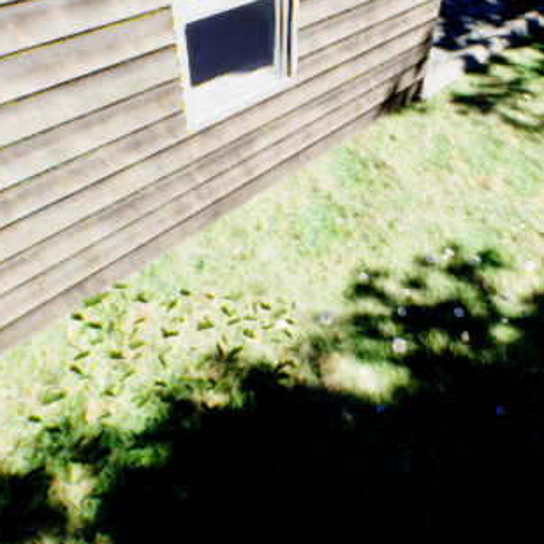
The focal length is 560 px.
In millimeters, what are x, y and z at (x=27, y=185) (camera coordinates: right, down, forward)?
(-1297, -489, 3363)

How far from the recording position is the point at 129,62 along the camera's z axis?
3295 mm

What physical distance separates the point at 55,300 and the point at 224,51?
149 inches

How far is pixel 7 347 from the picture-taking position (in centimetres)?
401

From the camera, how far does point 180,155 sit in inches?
158

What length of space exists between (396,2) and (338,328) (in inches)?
116

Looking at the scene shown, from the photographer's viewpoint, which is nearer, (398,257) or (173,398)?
(173,398)

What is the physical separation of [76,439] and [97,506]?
1.39 feet

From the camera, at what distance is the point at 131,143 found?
3663 millimetres

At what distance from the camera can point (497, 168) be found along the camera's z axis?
5.22 metres

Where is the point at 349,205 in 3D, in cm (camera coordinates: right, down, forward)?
(69, -59, 489)

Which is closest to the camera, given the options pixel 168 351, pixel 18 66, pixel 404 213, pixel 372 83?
pixel 18 66

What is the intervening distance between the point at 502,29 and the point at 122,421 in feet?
22.3

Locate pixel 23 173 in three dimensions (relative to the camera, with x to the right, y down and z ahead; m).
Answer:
(-1.29, -0.55, 3.30)

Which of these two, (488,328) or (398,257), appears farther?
(398,257)

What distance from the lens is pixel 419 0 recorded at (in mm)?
4937

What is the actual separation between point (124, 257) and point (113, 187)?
634 mm

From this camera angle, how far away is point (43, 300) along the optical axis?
3968mm

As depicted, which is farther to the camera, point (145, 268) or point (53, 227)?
point (145, 268)

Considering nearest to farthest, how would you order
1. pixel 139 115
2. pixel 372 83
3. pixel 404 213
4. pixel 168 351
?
pixel 139 115
pixel 168 351
pixel 404 213
pixel 372 83

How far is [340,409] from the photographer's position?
3.69 metres

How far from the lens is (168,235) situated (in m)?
4.43

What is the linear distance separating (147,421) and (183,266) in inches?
47.4
